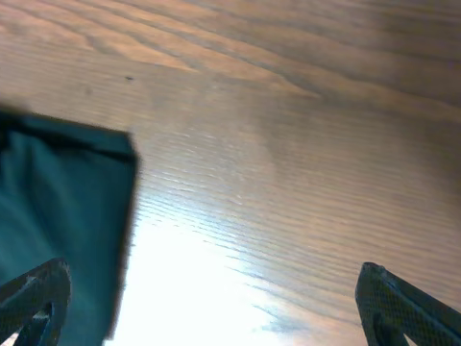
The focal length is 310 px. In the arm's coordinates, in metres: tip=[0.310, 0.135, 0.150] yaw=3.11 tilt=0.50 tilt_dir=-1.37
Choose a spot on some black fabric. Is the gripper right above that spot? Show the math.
Black fabric: pixel (20, 179)
Where the gripper would land: (238, 226)
Offset right in the image ~ -0.191 m
Offset up in the image ~ 0.037 m
Image right, in the arm's axes = (cos(yaw), sin(yaw)) = (cos(3.11), sin(3.11)) = (-1.000, 0.032)
Image up, in the arm's axes = (-sin(yaw), cos(yaw)) = (-0.032, -1.000)
Move = offset right * image right + offset up * image up = -0.191 * (-1.000, 0.032) + 0.037 * (-0.032, -1.000) = (0.190, -0.043) m
Goal = tip + move = (0.310, 0.135) + (0.190, -0.043) = (0.500, 0.092) m
Distance to move = sqrt(0.190**2 + (-0.043)**2) = 0.195 m
Lined up (within 0.02 m)? 0.195 >= 0.02, so no
